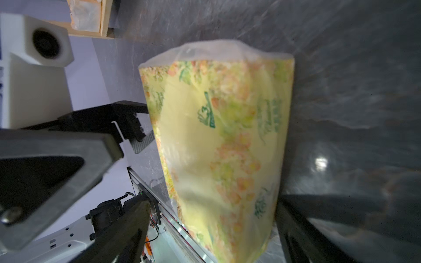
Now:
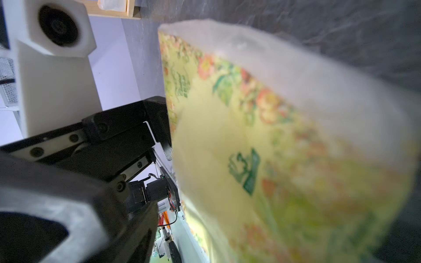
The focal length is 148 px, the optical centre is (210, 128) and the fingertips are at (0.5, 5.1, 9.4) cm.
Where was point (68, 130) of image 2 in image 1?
[46, 126]
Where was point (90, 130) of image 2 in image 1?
[67, 126]
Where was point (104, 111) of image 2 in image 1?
[79, 111]
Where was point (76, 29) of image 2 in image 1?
[58, 46]
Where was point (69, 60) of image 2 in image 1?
[49, 69]
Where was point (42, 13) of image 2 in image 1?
[35, 34]
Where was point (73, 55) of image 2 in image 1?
[54, 65]
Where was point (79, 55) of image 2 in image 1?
[58, 65]
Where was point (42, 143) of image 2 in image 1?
[30, 130]
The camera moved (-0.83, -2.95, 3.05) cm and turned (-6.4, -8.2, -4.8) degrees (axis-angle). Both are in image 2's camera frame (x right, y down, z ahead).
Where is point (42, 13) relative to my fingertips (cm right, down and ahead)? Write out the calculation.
Same point in image 1: (35, 34)
Lens distortion: small
Corrected for the turn = (35, 34) rotated by (6.4, 8.2, 4.8) degrees = (76, 12)
Shift in x = 76 − 42 = 34 px
Pixels from centre = 76 − 210 = -134 px
Depth = (focal length × move right − pixels from centre × move ahead) ÷ shift = (148 × (-0.83) − (-134) × 3.05) ÷ 34 = (-122.84 − (-408.7)) ÷ 34 = 285.86 ÷ 34 = 8.4 cm
Right of the camera ≈ -9.6 cm
Down from the camera ≈ -6.2 cm
Offset = (right, down, depth) − fingertips = (-9.6, -6.2, 8.4) − (0.5, 5.1, 9.4) = (-10.1, -11.3, -1.0) cm
Would the fingertips close on that exact spot? no
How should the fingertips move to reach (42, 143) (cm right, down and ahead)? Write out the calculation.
Same point in image 1: (30, 130)
Lens distortion: small
Corrected for the turn = (30, 130) rotated by (6.4, 8.2, 4.8) degrees = (75, 102)
Shift in y = 102 − 143 = -41 px
Pixels from centre = 102 − 128 = -26 px
Depth = (focal length × move down − pixels from centre × move ahead) ÷ shift = (148 × (-2.95) − (-26) × 3.05) ÷ (-41) = (-436.6 − (-79.3)) ÷ (-41) = -357.3 ÷ (-41) = 8.7 cm
Right of the camera = (x − centre x) × depth ÷ focal length = (42 − 210) × 8.7 ÷ 148 = -9.9 cm
Down from the camera = (y − centre y) × depth ÷ focal length = (143 − 128) × 8.7 ÷ 148 = 0.9 cm
Offset = (right, down, depth) − fingertips = (-9.9, 0.9, 8.7) − (0.5, 5.1, 9.4) = (-10.4, -4.2, -0.7) cm
Would the fingertips close on that exact spot? no
